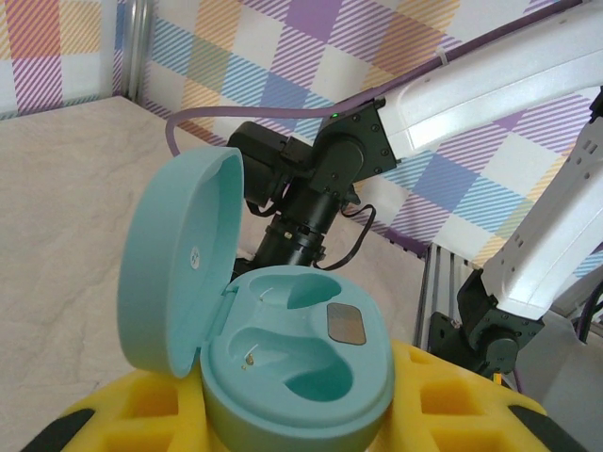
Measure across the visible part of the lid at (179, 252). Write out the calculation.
Physical size: about 4.3 cm
Edge pixels: (153, 370), (203, 147)
Size in pixels = sqrt((203 - 153)^2 + (370 - 147)^2) = 229 px
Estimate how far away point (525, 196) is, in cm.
65.2
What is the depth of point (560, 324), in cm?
67.5
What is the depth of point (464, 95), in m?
0.282
